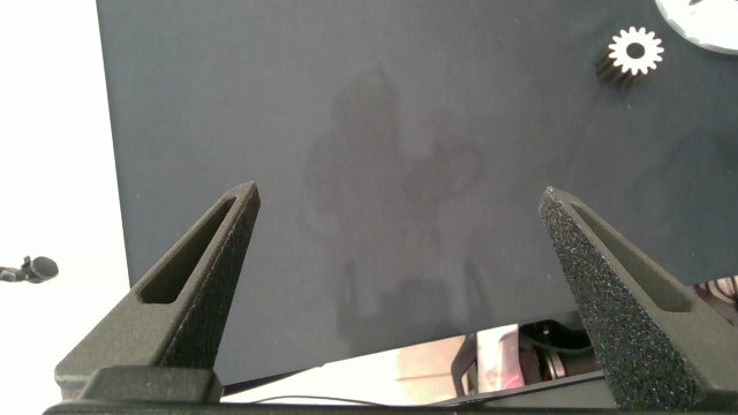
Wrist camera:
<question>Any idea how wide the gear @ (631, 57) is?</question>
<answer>approx. 4.1 centimeters</answer>
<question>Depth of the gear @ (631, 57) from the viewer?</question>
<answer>approx. 31.5 centimeters</answer>
